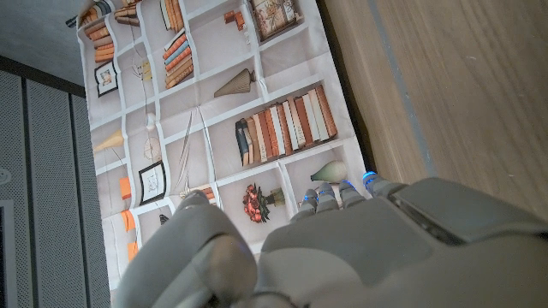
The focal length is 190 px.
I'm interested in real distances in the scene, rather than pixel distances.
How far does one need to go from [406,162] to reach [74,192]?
1.63 metres

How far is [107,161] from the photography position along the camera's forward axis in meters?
0.65

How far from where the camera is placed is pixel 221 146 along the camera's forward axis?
21.36 inches

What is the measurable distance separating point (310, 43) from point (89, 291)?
1.57m

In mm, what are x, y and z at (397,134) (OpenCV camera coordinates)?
(187, -40, 289)

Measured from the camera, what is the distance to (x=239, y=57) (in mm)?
567

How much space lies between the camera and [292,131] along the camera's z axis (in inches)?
19.14

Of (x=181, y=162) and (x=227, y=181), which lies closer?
(x=227, y=181)

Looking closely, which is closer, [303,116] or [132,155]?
[303,116]

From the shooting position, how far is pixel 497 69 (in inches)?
4.90

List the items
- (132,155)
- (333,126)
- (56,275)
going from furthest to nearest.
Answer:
(56,275) > (132,155) > (333,126)

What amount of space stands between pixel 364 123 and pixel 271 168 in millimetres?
243

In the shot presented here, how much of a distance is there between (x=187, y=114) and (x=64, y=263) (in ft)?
3.71

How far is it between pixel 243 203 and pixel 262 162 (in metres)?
0.12

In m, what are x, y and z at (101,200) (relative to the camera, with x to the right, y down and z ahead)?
(-0.585, 0.115, 0.641)

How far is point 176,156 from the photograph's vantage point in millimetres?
579

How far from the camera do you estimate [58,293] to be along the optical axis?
956 mm

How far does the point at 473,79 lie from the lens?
0.467ft

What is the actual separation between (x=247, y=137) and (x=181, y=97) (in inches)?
10.35

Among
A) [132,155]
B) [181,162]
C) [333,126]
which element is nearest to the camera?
[333,126]

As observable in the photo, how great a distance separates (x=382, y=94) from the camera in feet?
1.00

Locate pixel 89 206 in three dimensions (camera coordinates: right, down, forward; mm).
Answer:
(-1140, 244, 1167)

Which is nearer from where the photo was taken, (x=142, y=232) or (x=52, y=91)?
(x=142, y=232)
